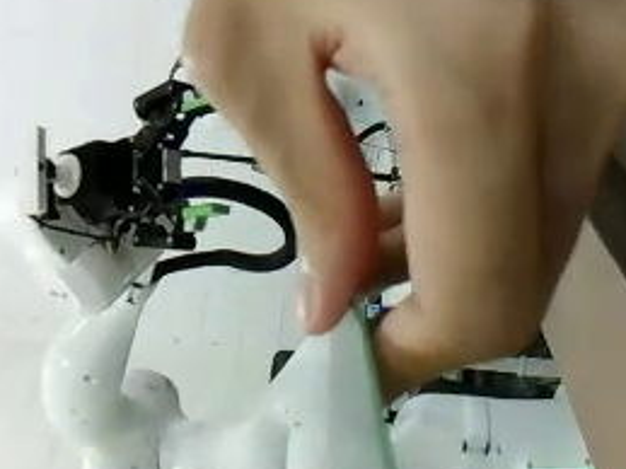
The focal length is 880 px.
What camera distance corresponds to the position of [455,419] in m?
1.040

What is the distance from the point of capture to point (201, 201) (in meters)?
0.777

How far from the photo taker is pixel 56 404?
1.073m

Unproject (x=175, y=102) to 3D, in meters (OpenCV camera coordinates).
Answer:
(-0.122, -0.117, 0.755)

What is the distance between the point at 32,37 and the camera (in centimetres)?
328.5

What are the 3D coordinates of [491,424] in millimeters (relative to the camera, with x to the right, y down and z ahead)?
(222, 235, 1042)

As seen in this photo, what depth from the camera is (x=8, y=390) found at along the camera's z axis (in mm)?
3727

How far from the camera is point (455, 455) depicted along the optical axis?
1030mm

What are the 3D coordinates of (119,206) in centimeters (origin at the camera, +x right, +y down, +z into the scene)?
(-17.6, -2.6, 77.4)

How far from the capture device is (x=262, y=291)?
411.2 cm

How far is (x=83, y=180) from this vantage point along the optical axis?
75.0cm

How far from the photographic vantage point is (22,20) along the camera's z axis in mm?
3250
